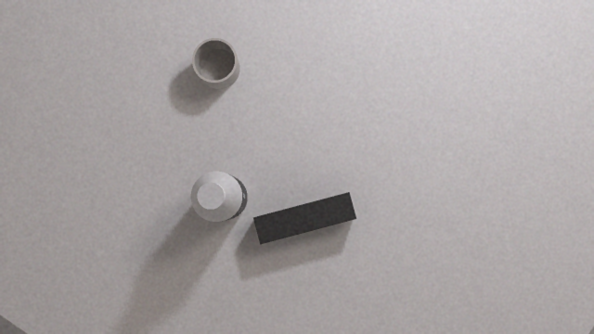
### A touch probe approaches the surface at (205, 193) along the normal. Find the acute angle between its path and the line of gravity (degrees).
0

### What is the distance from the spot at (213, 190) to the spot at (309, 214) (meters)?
0.165

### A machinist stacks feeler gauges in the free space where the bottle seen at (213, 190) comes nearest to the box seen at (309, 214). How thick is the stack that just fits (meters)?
0.017

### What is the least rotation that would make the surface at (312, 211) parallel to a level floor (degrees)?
0

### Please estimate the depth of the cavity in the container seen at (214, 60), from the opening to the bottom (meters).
0.050

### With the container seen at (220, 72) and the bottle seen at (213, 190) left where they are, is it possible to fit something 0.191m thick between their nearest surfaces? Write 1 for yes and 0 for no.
0

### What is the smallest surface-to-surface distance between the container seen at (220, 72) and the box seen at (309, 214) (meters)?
0.178

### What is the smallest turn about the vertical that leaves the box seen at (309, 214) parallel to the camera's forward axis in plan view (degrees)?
76

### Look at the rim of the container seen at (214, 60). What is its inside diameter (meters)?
0.052

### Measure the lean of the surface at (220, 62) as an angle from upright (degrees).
90

